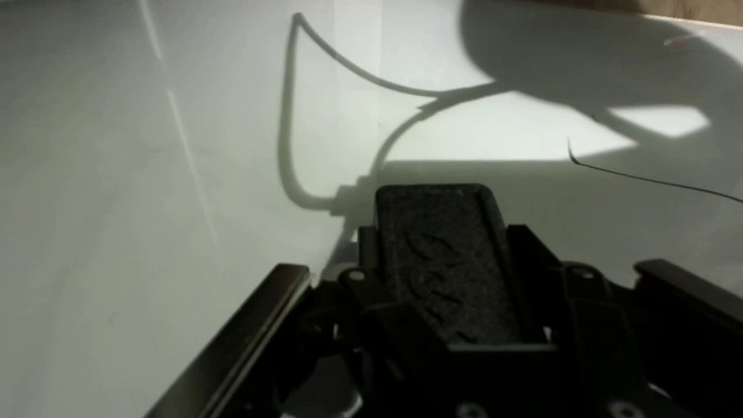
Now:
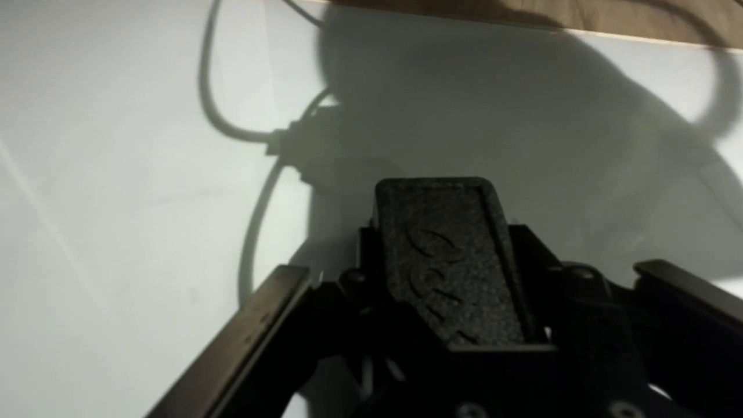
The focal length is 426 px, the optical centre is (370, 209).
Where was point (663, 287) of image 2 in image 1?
on the gripper
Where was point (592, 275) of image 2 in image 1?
on the gripper
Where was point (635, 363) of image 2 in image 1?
on the gripper
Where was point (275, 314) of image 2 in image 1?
on the gripper
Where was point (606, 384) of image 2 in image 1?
on the gripper
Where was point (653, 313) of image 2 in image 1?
on the gripper
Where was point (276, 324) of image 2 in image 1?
on the gripper
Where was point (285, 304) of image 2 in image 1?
on the gripper
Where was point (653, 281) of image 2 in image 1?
on the gripper
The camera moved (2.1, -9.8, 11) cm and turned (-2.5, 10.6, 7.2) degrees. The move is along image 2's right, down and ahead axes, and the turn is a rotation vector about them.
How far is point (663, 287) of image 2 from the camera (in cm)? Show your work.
Match in image 1: it moves with the camera, so can't triangulate
Depth by eye ≈ 11.6 cm
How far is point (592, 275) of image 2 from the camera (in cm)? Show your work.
Match in image 1: it moves with the camera, so can't triangulate
Depth by eye ≈ 12.6 cm
